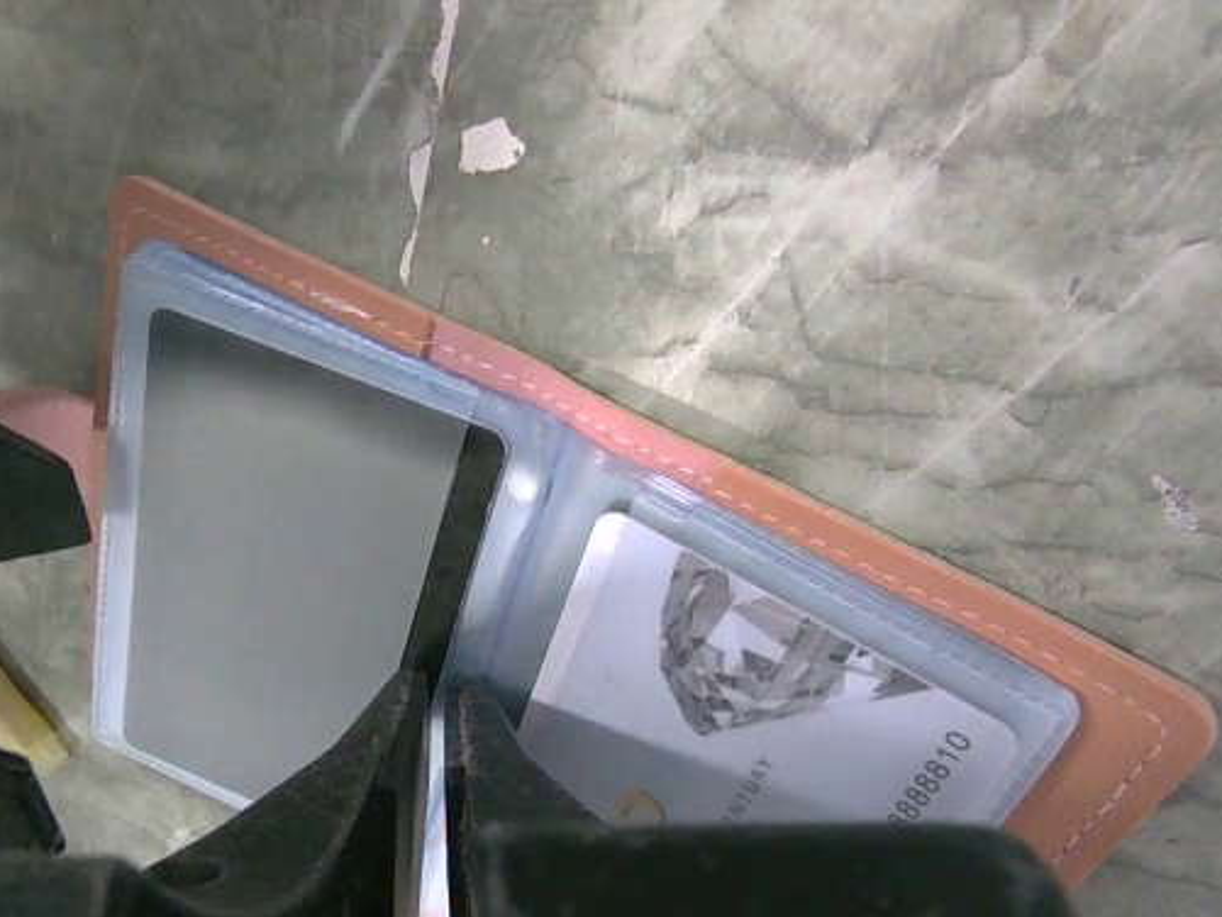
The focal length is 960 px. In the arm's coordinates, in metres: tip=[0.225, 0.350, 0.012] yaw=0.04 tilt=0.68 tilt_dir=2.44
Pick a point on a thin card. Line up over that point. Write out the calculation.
Thin card: pixel (693, 701)
Spot straight below the gripper: (471, 674)
Offset right in the picture ~ 0.039 m
Offset up in the picture ~ 0.012 m, ignoring height (the point only appears below the landing spot because of the viewpoint)
Picture right, in the arm's axes = (cos(yaw), sin(yaw)) = (cos(0.04), sin(0.04)) = (0.999, 0.040)
Picture up, in the arm's axes = (-sin(yaw), cos(yaw)) = (-0.040, 0.999)
Move = offset right * picture right + offset up * picture up = 0.039 * (0.999, 0.040) + 0.012 * (-0.040, 0.999) = (0.038, 0.014) m
Goal = tip + move = (0.225, 0.350) + (0.038, 0.014) = (0.263, 0.364) m
Distance to move = sqrt(0.038**2 + 0.014**2) = 0.040 m
Lined up before the move (within 0.02 m)? 0.040 >= 0.02, so no
